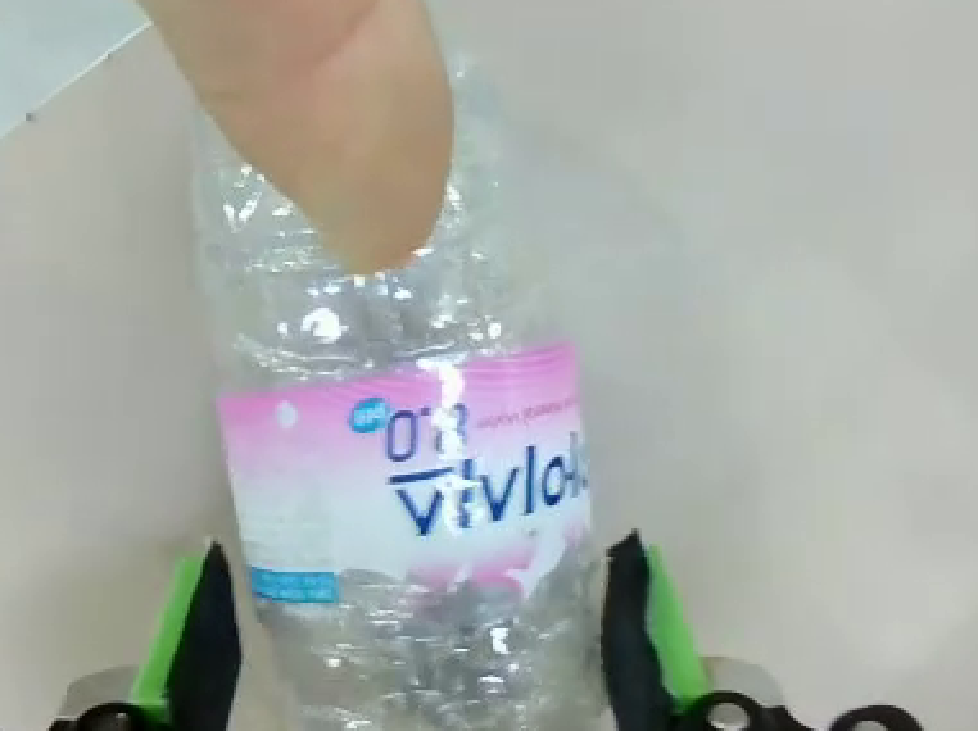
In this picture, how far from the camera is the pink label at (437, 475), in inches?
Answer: I'd say 4.8 inches.
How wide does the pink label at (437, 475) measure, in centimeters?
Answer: 2.9 centimeters wide.
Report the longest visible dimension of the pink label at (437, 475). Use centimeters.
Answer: 5.1 centimeters, roughly.
